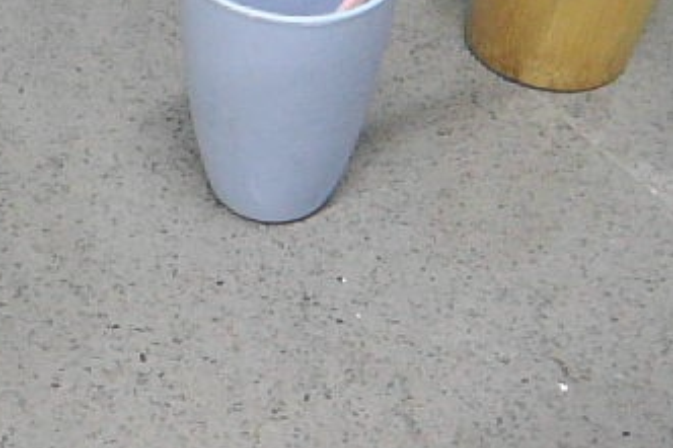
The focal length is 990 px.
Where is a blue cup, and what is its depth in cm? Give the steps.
Position in the image: (282, 69)
Endpoints: (187, 76), (376, 76)
Size in pixels = 376 - 187 = 189 px
True size ≈ 6.8 cm
Distance from the camera = focal length * true size / size in pixels = 990 * 6.8 / 189 = 35.6 cm
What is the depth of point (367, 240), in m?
0.407
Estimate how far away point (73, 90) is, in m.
0.455
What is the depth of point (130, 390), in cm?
35.7
